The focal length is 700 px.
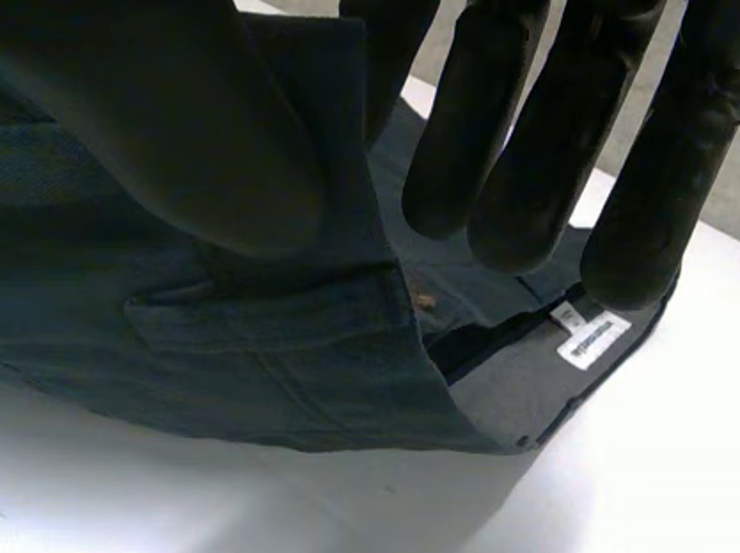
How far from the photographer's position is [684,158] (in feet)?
0.360

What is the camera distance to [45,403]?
0.224 m

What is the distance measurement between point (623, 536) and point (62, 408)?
19.8cm

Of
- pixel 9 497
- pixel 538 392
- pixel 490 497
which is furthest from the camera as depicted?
pixel 538 392

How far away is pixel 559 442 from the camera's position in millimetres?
283

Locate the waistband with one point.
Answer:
(277, 325)

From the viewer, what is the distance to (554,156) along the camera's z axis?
12.3cm

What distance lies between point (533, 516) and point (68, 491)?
0.151 metres

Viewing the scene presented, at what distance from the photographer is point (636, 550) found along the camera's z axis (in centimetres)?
24.4

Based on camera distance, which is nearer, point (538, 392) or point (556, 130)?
point (556, 130)

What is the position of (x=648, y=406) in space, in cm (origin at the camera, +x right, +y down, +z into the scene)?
(13.4, 6.3, 32.8)

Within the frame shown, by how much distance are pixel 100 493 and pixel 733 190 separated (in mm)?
603

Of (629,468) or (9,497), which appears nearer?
(9,497)

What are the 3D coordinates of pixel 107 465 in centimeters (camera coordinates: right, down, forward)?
(-7.7, 5.6, 21.0)

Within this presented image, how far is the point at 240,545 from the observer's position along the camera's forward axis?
0.200 m

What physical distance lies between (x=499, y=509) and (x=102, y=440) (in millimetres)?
133

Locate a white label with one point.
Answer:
(593,339)

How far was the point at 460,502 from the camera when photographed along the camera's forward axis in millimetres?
237

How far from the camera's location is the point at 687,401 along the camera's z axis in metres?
0.343
